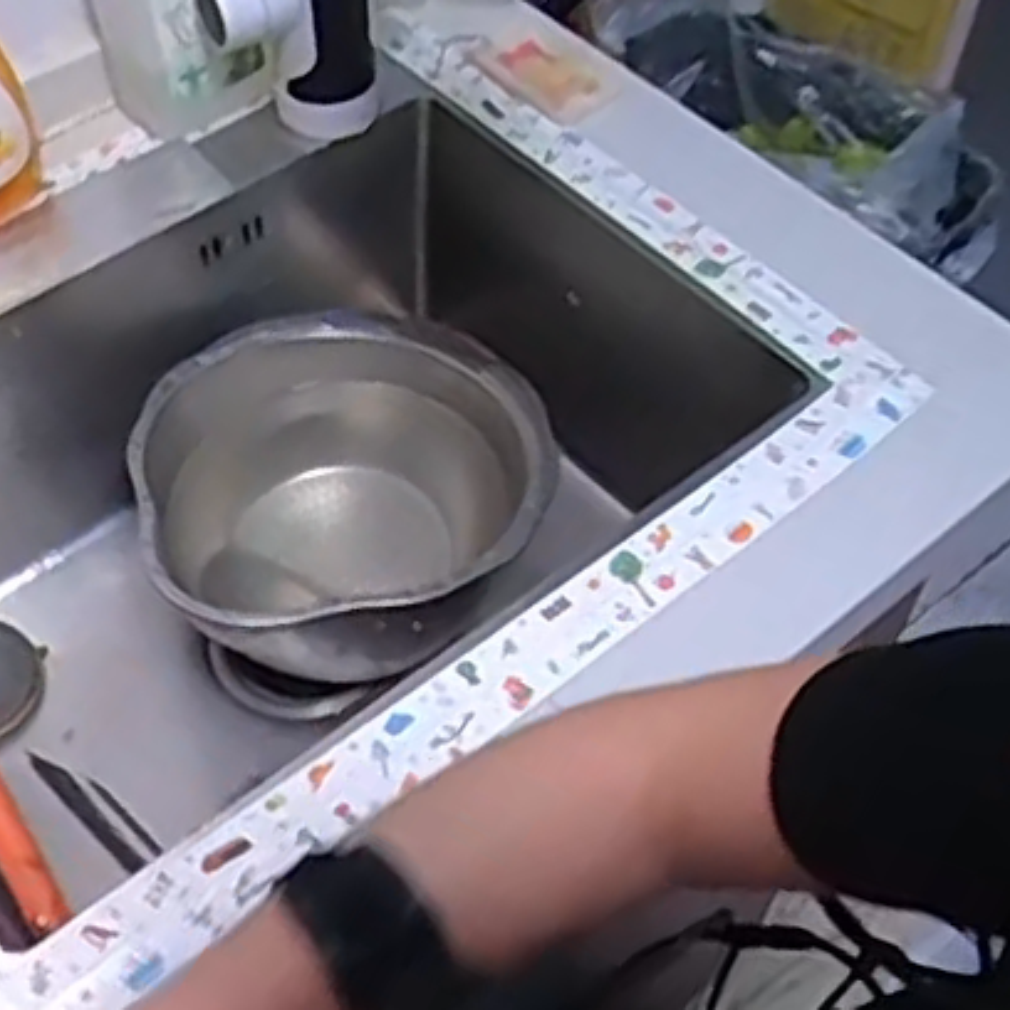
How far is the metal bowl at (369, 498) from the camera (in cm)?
81.2
